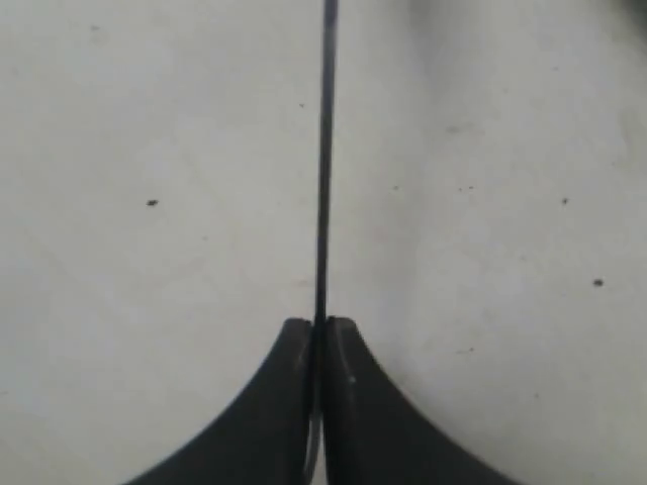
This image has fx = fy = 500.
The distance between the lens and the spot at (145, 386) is 17.5 centimetres.
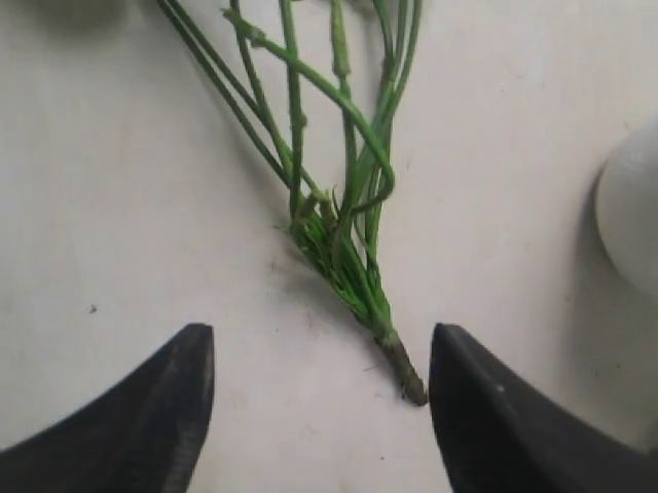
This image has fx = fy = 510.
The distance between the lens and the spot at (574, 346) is 24.7 centimetres.
